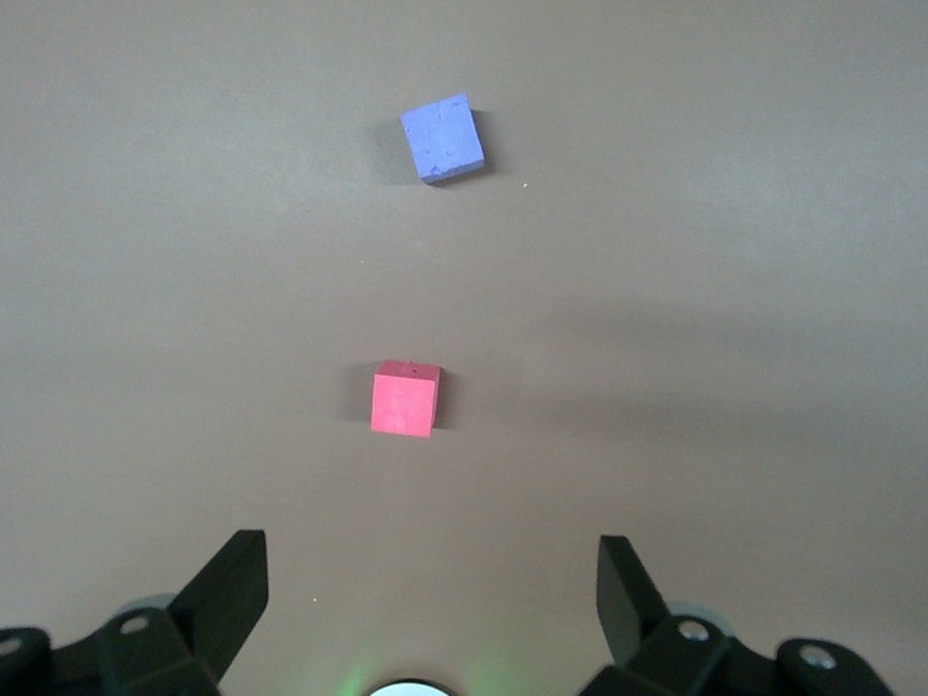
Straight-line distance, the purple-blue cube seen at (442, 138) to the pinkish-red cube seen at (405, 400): 24.6 centimeters.
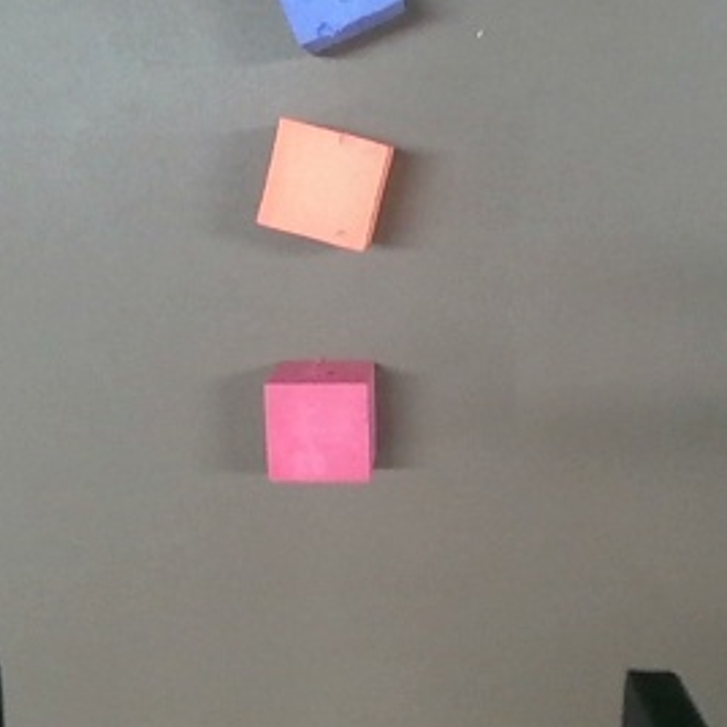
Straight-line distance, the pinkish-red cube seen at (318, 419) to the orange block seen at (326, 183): 13.4 centimeters.
